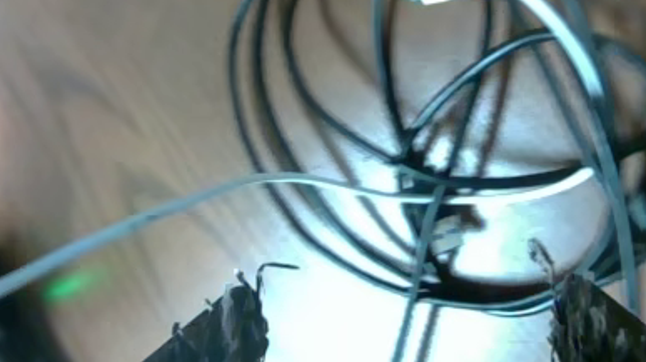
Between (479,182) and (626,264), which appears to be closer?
(626,264)

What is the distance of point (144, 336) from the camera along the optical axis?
362mm

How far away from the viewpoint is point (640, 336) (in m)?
0.069

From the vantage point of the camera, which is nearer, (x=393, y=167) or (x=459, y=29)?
(x=459, y=29)

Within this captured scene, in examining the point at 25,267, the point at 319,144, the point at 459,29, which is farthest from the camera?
the point at 25,267

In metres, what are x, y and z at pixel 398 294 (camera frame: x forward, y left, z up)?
(0.247, -0.035, -0.051)

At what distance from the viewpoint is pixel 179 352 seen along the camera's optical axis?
0.075m

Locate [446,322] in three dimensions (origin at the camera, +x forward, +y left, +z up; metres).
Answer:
(0.235, -0.054, -0.061)

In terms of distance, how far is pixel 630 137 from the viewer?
0.178 meters

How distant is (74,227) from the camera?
38.4 cm

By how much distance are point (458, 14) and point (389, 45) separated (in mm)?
33

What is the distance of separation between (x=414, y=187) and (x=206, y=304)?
0.504 ft

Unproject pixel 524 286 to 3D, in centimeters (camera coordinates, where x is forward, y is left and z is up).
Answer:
(21.2, -8.1, -4.2)

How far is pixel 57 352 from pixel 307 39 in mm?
313

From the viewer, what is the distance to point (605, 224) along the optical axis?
189mm

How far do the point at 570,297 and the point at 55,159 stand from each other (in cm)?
36.8

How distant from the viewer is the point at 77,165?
0.369 meters

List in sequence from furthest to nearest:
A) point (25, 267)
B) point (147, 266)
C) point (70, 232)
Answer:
point (25, 267), point (70, 232), point (147, 266)

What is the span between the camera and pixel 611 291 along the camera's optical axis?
0.192m

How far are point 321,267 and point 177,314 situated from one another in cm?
11.4

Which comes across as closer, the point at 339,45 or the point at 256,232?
the point at 339,45

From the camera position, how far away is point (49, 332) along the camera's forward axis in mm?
427

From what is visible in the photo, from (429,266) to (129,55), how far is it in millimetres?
209
